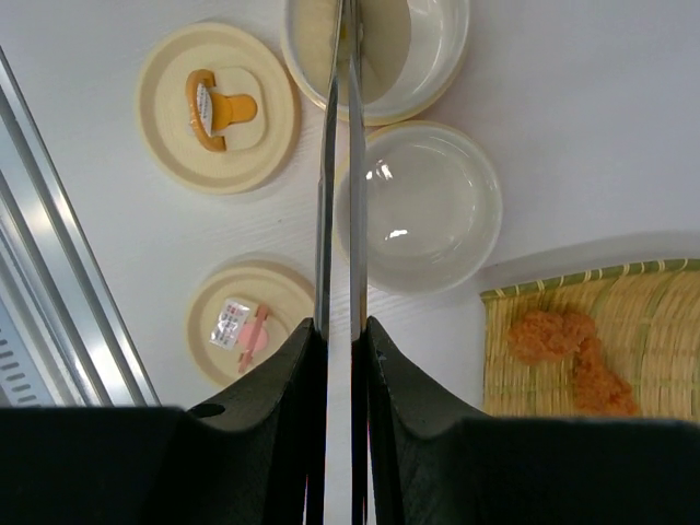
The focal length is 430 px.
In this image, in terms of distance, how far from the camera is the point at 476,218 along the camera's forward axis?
30.5 centimetres

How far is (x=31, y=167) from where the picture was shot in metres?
0.328

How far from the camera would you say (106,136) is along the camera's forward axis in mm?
321

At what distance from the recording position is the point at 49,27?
30.3 cm

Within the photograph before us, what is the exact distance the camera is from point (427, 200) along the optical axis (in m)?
0.313

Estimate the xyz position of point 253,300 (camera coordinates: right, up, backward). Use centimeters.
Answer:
(-7.5, -2.7, -33.5)

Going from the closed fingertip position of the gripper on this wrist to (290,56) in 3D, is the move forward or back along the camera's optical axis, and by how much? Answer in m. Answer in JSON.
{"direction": "forward", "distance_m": 0.107}

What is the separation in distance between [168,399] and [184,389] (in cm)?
1.8

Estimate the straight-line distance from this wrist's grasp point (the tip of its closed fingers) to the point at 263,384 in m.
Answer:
0.063

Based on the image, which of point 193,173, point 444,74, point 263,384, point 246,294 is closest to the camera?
point 263,384

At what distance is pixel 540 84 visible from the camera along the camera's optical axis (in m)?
0.299

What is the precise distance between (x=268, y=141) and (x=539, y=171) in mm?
199

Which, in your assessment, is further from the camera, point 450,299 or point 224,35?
point 450,299

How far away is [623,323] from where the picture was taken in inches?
13.15

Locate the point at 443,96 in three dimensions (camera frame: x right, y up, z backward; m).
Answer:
(0.067, 0.121, -0.304)

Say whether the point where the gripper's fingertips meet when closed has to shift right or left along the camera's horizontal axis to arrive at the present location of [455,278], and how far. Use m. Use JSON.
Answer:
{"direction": "right", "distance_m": 0.074}

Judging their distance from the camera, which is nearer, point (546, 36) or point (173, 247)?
point (546, 36)

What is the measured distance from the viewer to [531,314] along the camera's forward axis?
0.976 ft

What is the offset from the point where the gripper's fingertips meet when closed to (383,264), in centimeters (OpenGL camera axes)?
(2.8, 2.2, -16.5)

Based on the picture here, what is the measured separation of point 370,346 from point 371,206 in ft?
0.699

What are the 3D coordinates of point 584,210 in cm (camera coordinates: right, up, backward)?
(17.7, 4.2, -32.1)

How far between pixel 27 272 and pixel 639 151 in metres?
0.485

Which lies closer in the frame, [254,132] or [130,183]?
[254,132]

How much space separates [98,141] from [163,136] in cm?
5.7

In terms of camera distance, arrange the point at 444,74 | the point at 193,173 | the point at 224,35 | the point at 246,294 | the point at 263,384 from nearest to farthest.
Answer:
the point at 263,384 < the point at 444,74 < the point at 224,35 < the point at 193,173 < the point at 246,294

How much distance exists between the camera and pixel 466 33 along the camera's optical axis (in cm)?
24.4

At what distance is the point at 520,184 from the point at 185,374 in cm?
31.5
